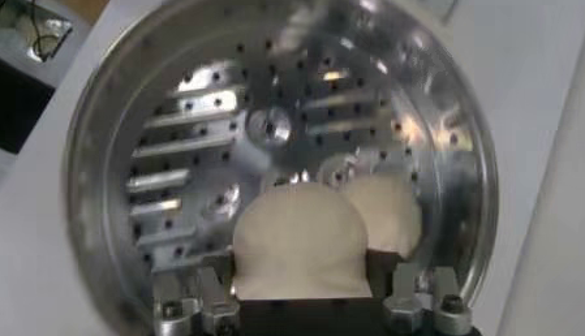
depth reading for the tray @ (209, 155)	14 inches.
spatial distance the point at (580, 248) to the held baozi @ (300, 233)	16 inches.
foreground pick, the point at (197, 132) vs the held baozi @ (300, 233)	The held baozi @ (300, 233).
the point at (266, 318) observed depth	6 inches.
